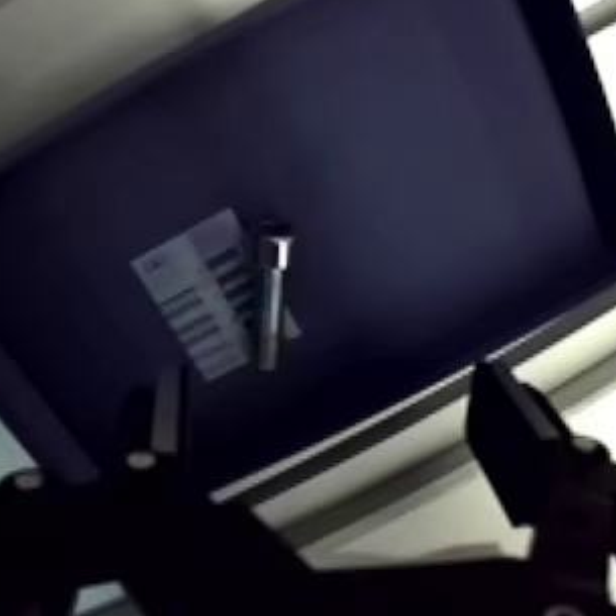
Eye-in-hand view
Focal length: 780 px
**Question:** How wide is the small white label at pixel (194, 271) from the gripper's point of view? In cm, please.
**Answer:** 3.1

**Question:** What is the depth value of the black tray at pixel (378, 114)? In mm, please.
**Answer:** 224

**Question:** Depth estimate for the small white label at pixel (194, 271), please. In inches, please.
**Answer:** 9.6

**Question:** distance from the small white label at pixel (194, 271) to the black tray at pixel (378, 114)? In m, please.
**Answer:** 0.075

